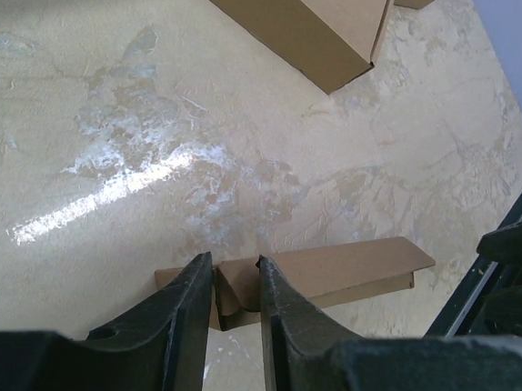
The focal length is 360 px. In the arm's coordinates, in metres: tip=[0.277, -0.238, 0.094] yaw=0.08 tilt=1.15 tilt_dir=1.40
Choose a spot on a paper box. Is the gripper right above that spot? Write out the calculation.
Paper box: at (406, 0)
Spot straight below the gripper: (233, 264)
Gap right in the image ≈ 0.256 m
Gap up in the image ≈ 0.319 m
Image right, in the arm's axes = (cos(yaw), sin(yaw)) = (cos(0.08), sin(0.08)) = (0.997, 0.080)
Image up, in the arm's axes = (-sin(yaw), cos(yaw)) = (-0.080, 0.997)
Move = gap right * image right + gap up * image up = 0.256 * (0.997, 0.080) + 0.319 * (-0.080, 0.997) = (0.230, 0.339) m
New position = tip + move = (0.277, -0.238) + (0.230, 0.339) = (0.507, 0.101) m
Length of the move = sqrt(0.230^2 + 0.339^2) = 0.410 m
Lined up (within 0.02 m)? 0.410 >= 0.02, so no
